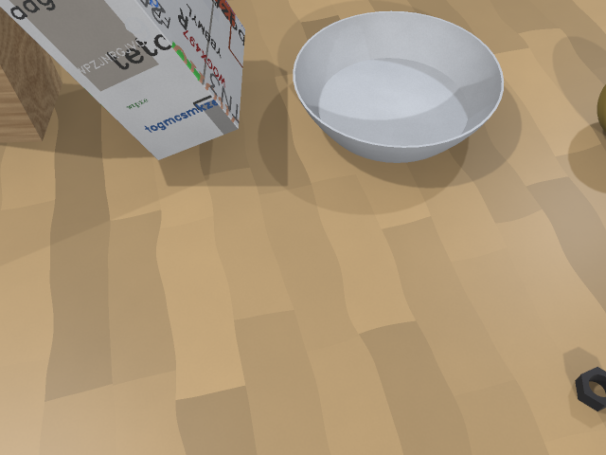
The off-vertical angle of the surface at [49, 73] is 0 degrees.
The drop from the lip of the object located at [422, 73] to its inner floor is 2 centimetres.
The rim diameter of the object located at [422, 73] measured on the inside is 10 centimetres.
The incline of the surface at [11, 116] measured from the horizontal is 90 degrees.
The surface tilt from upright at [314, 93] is 34 degrees.
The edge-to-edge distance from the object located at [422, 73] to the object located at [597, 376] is 11 centimetres.
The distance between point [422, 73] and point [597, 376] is 18 centimetres.
